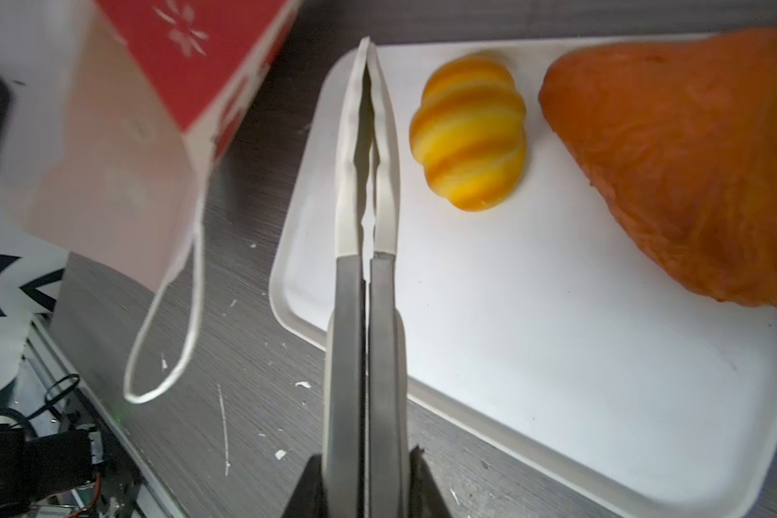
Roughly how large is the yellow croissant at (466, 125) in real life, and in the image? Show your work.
True size ~ 8.3 cm
Endpoints: (438, 68), (504, 199)
Size in pixels = sqrt((504 - 438)**2 + (199 - 68)**2) = 147 px
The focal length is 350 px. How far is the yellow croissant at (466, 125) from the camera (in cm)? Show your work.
Distance from the camera = focal length * true size / size in pixels = 350 * 8.3 / 147 = 19.8 cm
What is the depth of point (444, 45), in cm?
25.3
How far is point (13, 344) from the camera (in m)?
0.600
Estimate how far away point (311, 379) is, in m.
0.290
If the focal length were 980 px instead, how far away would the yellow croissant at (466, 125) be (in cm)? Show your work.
Distance from the camera = focal length * true size / size in pixels = 980 * 8.3 / 147 = 55.3 cm
